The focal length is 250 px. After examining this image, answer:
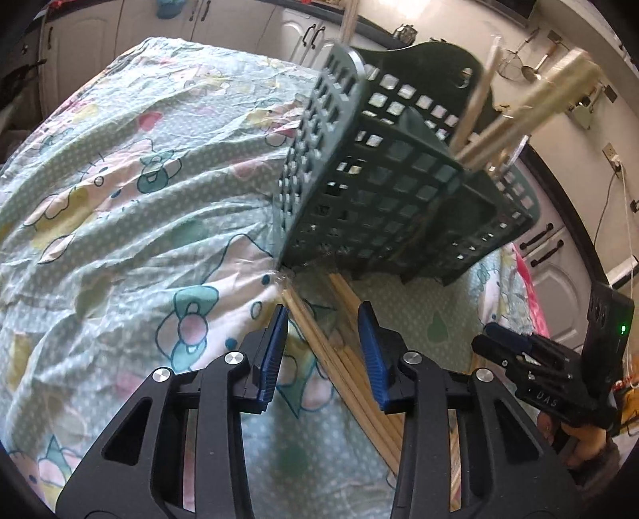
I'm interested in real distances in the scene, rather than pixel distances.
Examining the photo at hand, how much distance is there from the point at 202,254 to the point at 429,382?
12.8cm

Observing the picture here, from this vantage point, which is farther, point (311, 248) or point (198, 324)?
point (311, 248)

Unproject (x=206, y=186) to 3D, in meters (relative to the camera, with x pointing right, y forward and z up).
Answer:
(-0.078, 0.153, 0.047)

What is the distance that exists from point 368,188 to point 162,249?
0.12m

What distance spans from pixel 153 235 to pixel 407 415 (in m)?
0.15

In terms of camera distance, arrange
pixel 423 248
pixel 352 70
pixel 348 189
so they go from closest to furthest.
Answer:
pixel 352 70
pixel 348 189
pixel 423 248

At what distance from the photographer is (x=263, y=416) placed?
0.10 meters

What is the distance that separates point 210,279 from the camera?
0.13 m

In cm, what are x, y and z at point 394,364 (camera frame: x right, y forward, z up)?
(2.6, 7.8, -3.9)

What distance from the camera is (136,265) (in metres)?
0.11

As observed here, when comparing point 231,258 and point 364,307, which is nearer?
point 364,307

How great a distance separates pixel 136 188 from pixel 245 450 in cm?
16.9

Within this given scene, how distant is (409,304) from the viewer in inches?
7.09

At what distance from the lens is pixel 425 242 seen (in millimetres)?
157

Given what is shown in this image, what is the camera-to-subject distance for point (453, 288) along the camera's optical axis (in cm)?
21.6

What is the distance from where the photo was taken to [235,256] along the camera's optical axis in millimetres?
140

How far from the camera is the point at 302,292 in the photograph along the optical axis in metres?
0.14

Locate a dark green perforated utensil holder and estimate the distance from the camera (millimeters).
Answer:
[403,187], 104 millimeters
